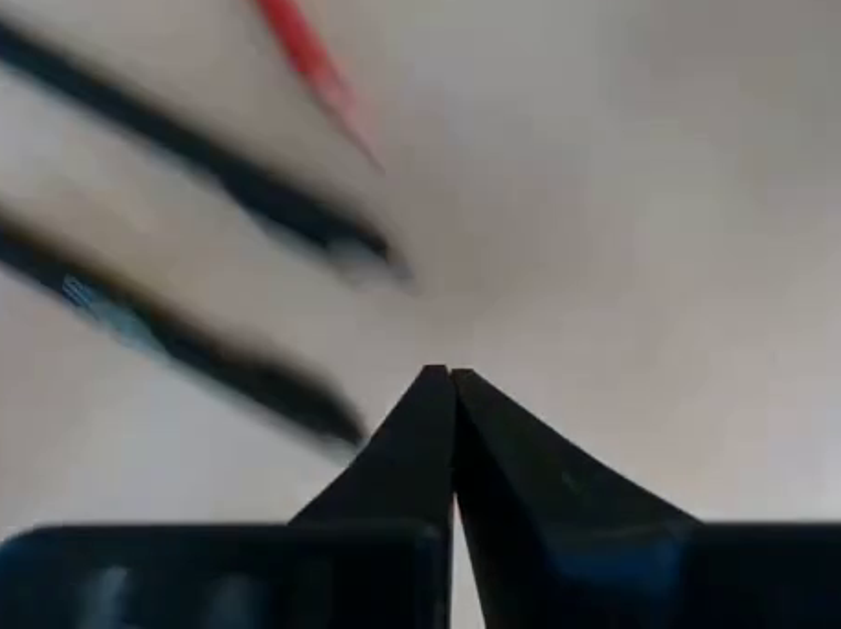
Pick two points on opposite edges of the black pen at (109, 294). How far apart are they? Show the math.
Actual span ≈ 1.2 cm
Edges: (95, 322), (118, 280)
Span in the image = sqrt((118 - 95)^2 + (322 - 280)^2) = 48 px
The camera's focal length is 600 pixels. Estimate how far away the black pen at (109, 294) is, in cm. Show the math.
Distance = focal length * actual span / span in the image = 600 * 1.2 / 48 = 15.0 cm
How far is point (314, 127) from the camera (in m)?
0.14
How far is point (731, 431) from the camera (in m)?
0.16
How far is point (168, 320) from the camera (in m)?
0.15
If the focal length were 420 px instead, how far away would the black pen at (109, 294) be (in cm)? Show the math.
Distance = focal length * actual span / span in the image = 420 * 1.2 / 48 = 10.5 cm
